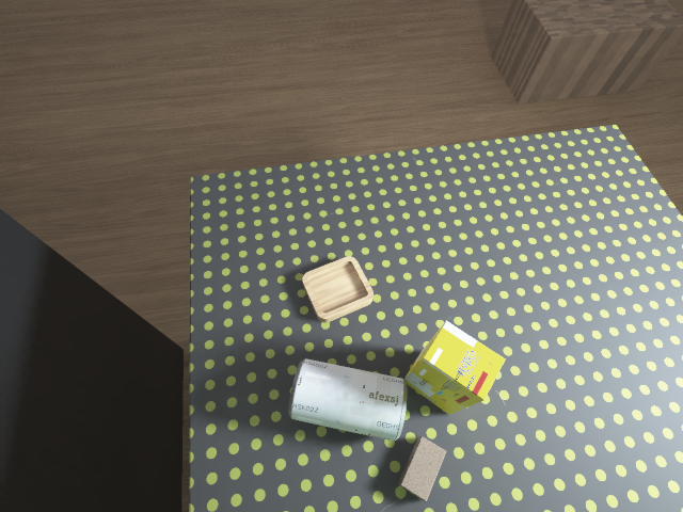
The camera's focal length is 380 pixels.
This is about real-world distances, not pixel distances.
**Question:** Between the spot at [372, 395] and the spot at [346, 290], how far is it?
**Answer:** Approximately 157 mm.

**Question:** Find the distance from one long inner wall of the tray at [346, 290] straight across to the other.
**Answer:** Approximately 58 mm.

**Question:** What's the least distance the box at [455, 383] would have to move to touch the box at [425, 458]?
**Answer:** Approximately 40 mm.

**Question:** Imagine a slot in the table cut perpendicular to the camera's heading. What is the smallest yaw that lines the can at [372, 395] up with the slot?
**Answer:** Approximately 11°.

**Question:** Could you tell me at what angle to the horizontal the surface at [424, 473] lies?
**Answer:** Approximately 0°.

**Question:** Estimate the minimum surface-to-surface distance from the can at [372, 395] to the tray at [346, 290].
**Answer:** Approximately 61 mm.

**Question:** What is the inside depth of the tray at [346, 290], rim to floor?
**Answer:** Approximately 8 mm.

